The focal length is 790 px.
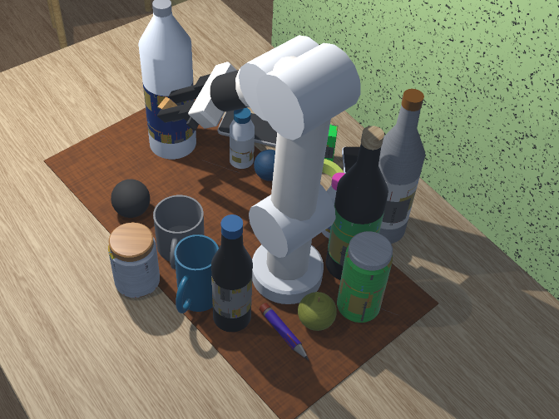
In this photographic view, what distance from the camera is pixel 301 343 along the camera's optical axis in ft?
3.95

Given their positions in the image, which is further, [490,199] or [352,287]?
[490,199]

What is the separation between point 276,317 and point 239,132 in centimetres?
34.8

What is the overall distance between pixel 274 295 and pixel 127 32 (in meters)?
0.76

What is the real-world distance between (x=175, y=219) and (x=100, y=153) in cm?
23.4

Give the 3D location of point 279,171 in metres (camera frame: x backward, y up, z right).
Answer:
(-1.073, 0.051, 0.001)

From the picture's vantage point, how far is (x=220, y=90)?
1.17 m

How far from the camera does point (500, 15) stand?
138.8 centimetres

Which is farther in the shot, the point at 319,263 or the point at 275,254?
the point at 319,263

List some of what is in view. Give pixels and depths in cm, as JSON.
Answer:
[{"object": "ball", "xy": [130, 198], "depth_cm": 131.4}, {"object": "bottle", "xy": [165, 78], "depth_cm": 131.0}]

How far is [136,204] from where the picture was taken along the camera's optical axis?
131.9cm

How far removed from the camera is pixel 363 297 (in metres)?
1.19

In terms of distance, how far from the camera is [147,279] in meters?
1.23

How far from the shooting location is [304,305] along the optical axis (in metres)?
1.21

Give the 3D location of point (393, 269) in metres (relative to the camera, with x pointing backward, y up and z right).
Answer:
(-1.317, -0.100, 0.188)

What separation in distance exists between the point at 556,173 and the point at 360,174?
49.4 centimetres

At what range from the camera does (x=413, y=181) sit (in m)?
1.25
